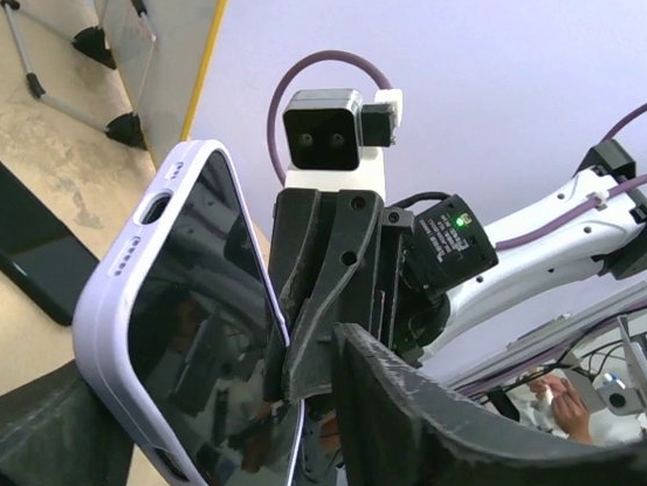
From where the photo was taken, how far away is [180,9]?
16.98 inches

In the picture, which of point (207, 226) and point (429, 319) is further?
point (429, 319)

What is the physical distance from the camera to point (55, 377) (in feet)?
0.307

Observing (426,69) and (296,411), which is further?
(426,69)

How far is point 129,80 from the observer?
588 millimetres

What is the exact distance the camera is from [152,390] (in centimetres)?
10.0

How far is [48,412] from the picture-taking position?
0.077 m

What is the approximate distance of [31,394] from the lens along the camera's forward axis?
8.6 cm

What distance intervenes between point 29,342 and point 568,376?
0.865 meters

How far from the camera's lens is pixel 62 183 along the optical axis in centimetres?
43.5

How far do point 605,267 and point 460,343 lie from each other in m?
0.410

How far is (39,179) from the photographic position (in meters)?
0.410

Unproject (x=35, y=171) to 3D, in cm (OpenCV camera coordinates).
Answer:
(-25.0, -6.2, 41.1)

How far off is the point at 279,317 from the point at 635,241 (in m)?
0.364

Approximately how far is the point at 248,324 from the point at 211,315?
0.029 meters

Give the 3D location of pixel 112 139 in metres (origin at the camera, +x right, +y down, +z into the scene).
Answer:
(-0.243, -0.119, 0.557)

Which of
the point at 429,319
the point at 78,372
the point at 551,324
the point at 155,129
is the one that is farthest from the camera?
the point at 551,324

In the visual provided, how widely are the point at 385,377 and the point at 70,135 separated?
493 millimetres

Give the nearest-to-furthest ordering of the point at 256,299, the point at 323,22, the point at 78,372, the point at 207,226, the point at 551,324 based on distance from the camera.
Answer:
the point at 78,372 → the point at 207,226 → the point at 256,299 → the point at 323,22 → the point at 551,324

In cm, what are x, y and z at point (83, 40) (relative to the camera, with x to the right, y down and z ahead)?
(-30.3, -25.6, 60.5)

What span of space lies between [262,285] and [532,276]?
0.349m

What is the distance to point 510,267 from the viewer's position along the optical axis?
1.376 feet

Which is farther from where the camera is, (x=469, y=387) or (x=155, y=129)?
(x=469, y=387)
